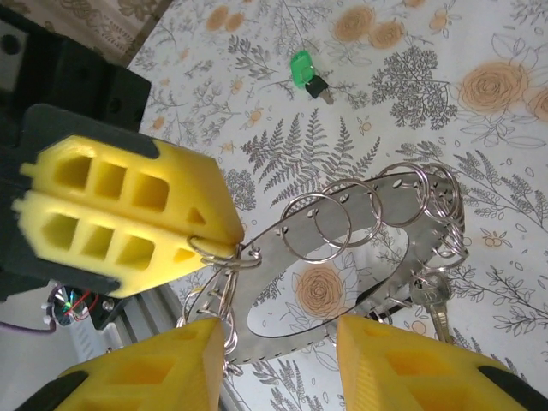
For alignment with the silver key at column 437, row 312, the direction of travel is right.
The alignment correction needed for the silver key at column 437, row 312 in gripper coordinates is 10.1 cm right and 7.9 cm down.
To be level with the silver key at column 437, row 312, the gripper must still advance 9.1 cm.
